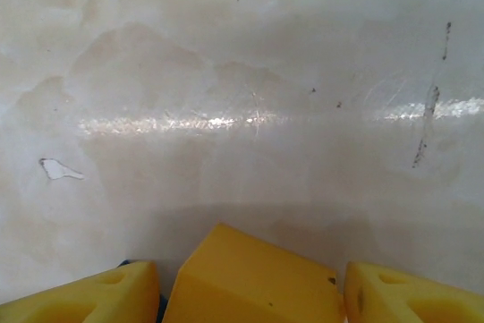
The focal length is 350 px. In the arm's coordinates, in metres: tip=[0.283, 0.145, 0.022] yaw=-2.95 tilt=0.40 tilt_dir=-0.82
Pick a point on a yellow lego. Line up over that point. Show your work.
Yellow lego: pixel (250, 304)
Spot straight below the gripper: (252, 279)
Error right in the picture ≈ 0.002 m
Error up in the picture ≈ 0.001 m
Picture right, in the arm's axes = (cos(yaw), sin(yaw)) = (cos(-2.95), sin(-2.95)) = (-0.982, -0.190)
Picture up, in the arm's axes = (-sin(yaw), cos(yaw)) = (0.190, -0.982)
Move = error right × picture right + error up × picture up = 0.002 × (-0.982, -0.190) + 0.001 × (0.190, -0.982) = (-0.002, -0.001) m
Goal = tip + move = (0.283, 0.145) + (-0.002, -0.001) = (0.281, 0.144) m
Distance to move = √((-0.002)² + (-0.001)²) = 0.002 m
Lined up before the move (within 0.02 m)? 0.002 < 0.02, so yes
